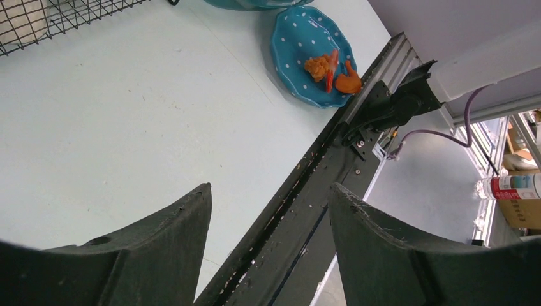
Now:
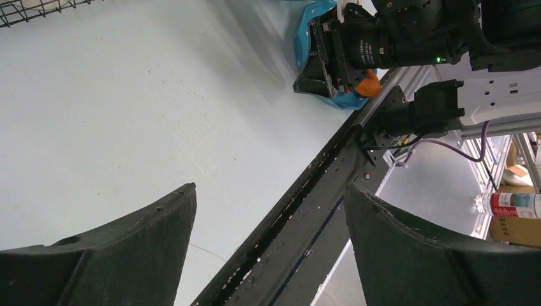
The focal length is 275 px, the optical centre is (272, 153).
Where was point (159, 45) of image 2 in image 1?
[137, 65]
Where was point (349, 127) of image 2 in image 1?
[335, 125]
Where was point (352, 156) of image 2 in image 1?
[340, 153]
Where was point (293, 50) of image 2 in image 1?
[270, 57]
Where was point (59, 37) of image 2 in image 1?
[41, 66]
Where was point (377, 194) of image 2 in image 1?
[370, 189]
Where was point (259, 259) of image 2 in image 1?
[253, 262]
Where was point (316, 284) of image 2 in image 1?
[315, 282]
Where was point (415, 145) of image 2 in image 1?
[405, 137]
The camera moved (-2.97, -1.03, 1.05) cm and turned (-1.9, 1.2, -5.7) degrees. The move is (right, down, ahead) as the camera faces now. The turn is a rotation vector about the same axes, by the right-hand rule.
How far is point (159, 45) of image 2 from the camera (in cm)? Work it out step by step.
In image 1: (137, 65)
Lens distortion: small
Without the rotation = (137, 65) rotated by (1.9, -1.2, 5.7) degrees = (138, 40)
Shift in x = 138 - 159 = -21 px
Pixels from centre = 138 - 272 = -134 px
Depth = (focal length · move right - pixels from centre · move ahead) / shift = (275 · (-2.97) - (-134) · 1.05) / (-21) = (-816.75 - (-140.7)) / (-21) = -676.05 / (-21) = 32.2 cm
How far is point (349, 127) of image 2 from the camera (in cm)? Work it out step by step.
In image 1: (335, 125)
Lens distortion: small
Without the rotation = (335, 125) rotated by (1.9, -1.2, 5.7) degrees = (332, 122)
Shift in x = 332 - 349 = -17 px
Pixels from centre = 332 - 272 = 60 px
Depth = (focal length · move right - pixels from centre · move ahead) / shift = (275 · (-2.97) - 60 · 1.05) / (-17) = (-816.75 - 63) / (-17) = -879.75 / (-17) = 51.8 cm
